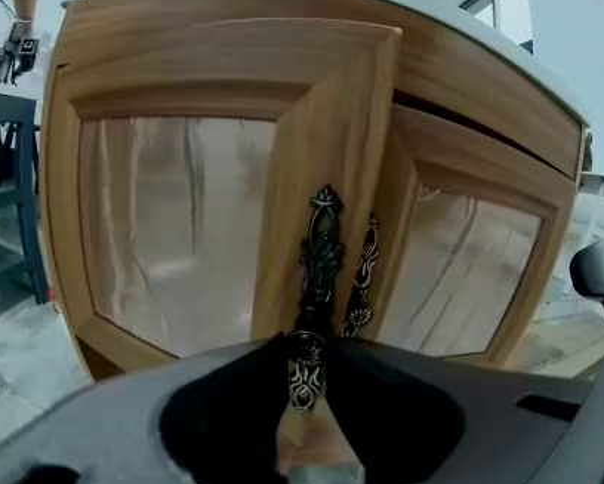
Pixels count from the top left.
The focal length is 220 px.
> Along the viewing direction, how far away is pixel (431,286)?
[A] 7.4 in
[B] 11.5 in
[A] 7.4 in
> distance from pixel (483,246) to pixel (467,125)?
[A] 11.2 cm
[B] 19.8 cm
[A] 11.2 cm
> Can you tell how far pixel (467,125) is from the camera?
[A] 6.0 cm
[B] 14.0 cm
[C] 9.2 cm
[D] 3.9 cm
[B] 14.0 cm
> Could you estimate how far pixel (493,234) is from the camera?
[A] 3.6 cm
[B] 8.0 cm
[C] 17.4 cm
[C] 17.4 cm
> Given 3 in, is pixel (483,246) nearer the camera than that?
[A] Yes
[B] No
[B] No
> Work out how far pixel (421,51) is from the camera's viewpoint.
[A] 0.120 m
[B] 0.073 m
[A] 0.120 m
